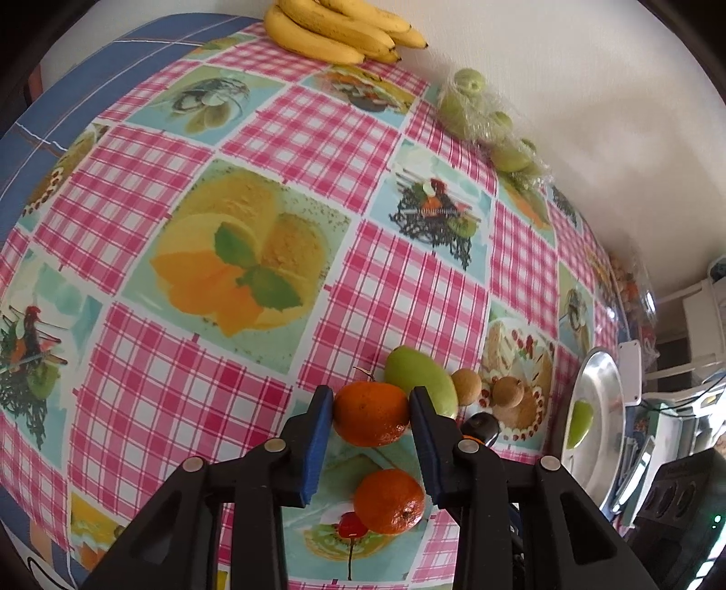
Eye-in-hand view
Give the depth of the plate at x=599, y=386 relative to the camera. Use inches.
About 11.2 inches.
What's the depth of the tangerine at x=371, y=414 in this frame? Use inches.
About 4.5 inches.
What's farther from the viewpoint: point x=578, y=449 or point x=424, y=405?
Point x=578, y=449.
